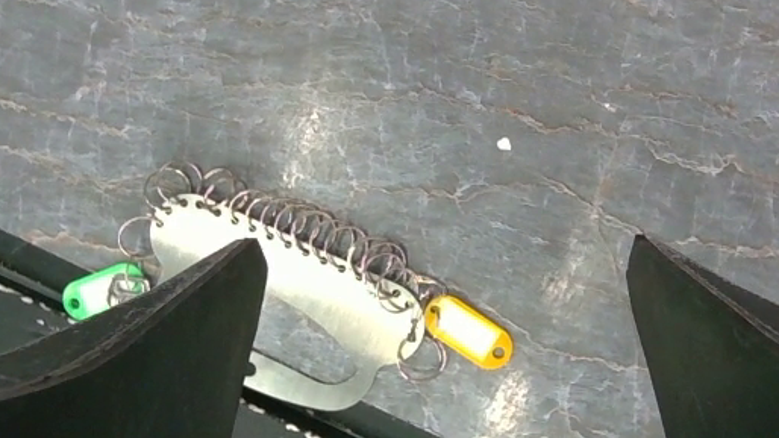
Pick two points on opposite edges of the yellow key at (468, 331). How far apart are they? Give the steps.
Physical size ≈ 5.0 cm
Edges: (426, 305), (510, 357)
Apparent size = √((510 - 426)² + (357 - 305)²) = 99 px
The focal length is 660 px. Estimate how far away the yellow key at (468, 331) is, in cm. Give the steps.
Distance from the camera = focal length · physical size / apparent size = 660 · 5.0 / 99 = 33.3 cm
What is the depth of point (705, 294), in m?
0.107
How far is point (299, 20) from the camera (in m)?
0.337
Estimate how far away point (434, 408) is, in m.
0.333
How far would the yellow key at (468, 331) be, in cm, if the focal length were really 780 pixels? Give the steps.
Distance from the camera = focal length · physical size / apparent size = 780 · 5.0 / 99 = 39.4 cm
